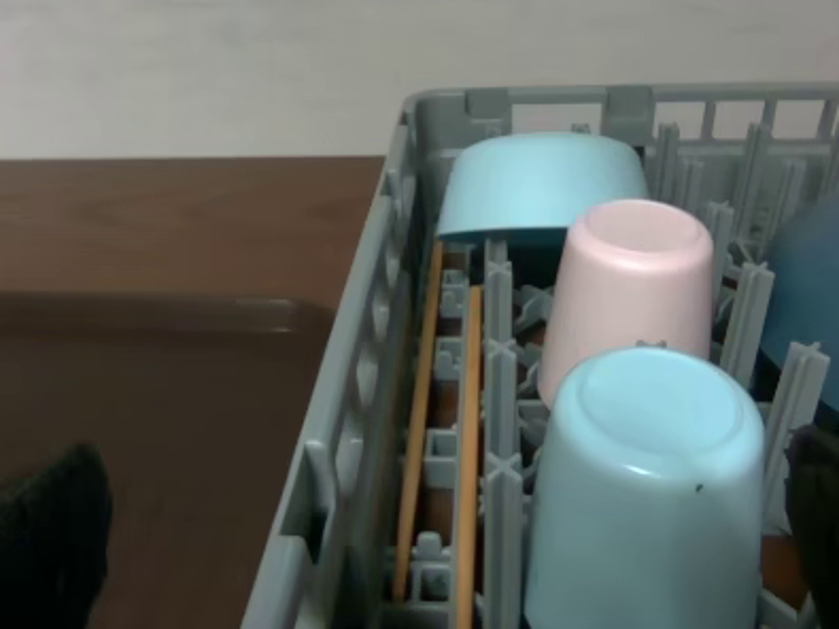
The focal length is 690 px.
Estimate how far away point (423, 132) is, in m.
0.462
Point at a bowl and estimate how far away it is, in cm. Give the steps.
Position in the image: (536, 185)
Endpoints: (447, 189), (646, 189)
Apparent span = 646 - 447 = 199 px
Physical span ≈ 9.9 cm
Distance from the camera = focal length * physical span / apparent span = 690 * 9.9 / 199 = 34.3 cm
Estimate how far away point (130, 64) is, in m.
0.608
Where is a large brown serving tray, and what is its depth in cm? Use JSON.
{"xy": [18, 377], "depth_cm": 38.0}
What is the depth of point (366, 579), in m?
0.230
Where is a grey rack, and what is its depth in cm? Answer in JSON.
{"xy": [345, 400], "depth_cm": 22.2}
